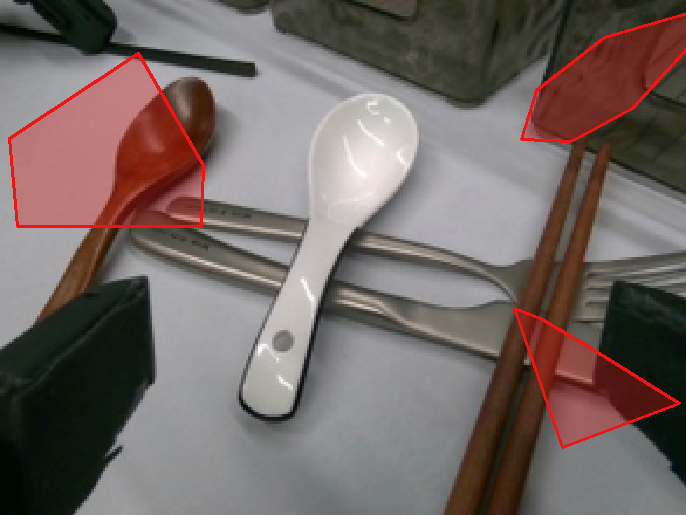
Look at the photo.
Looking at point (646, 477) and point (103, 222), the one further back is point (103, 222).
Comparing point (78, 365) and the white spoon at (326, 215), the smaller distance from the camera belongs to point (78, 365).
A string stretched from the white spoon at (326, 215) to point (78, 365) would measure 11.1 cm.
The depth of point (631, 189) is 18.0 cm.
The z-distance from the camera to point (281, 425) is 13.0 cm.
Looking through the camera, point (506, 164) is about 19.4 cm away.
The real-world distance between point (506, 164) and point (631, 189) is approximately 4.6 cm.
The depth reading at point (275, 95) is 23.9 cm.
